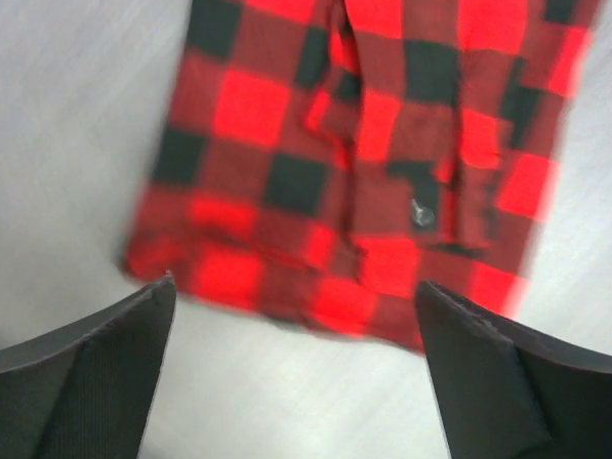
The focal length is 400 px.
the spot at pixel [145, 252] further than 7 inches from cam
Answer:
Yes.
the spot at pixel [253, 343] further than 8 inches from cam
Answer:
Yes.
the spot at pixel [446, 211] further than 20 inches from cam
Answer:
No.
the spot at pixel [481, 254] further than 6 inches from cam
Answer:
Yes.
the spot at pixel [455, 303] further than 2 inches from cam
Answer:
Yes.
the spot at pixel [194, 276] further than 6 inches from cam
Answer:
Yes.
